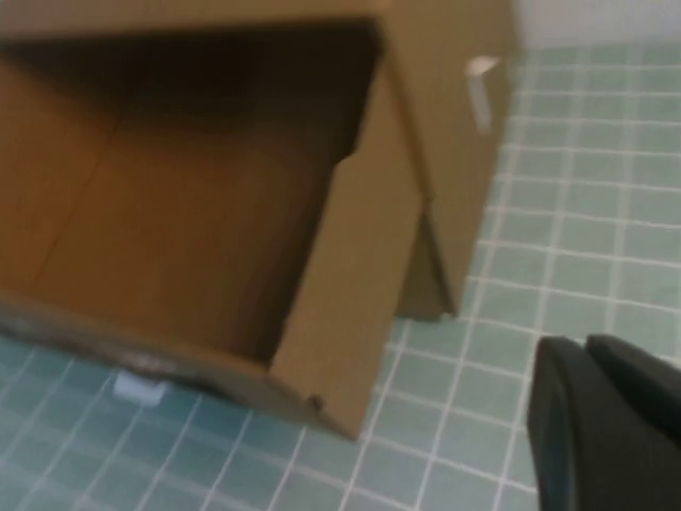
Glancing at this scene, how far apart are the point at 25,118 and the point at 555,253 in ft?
1.389

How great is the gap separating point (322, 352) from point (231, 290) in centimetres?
16.8

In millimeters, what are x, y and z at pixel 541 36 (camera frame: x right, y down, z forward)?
(215, -233, 666)

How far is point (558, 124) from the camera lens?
0.608m

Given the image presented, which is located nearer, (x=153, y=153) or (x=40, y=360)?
(x=153, y=153)

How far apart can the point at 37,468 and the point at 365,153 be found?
1.301 feet

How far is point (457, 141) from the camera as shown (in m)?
0.443

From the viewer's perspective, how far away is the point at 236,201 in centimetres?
47.3

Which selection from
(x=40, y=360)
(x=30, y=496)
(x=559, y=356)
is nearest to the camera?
(x=559, y=356)

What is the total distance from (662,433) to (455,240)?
40.3 cm

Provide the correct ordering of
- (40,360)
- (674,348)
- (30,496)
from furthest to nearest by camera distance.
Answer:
1. (40,360)
2. (30,496)
3. (674,348)

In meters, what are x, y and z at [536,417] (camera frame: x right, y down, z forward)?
(0.036, 0.027, 0.114)

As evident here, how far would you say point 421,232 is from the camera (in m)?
0.424

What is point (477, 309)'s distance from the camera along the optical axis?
50.8 centimetres

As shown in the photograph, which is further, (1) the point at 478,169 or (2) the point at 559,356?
(1) the point at 478,169

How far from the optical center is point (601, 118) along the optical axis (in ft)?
1.960

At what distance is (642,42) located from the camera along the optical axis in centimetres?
64.1

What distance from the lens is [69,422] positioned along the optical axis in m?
0.542

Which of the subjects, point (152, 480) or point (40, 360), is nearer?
point (152, 480)

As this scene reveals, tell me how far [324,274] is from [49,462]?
14.20 inches

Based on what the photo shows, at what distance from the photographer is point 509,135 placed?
2.017 feet

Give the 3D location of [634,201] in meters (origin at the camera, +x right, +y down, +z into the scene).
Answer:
(0.248, -0.050, 0.532)

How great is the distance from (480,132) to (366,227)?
0.231 m
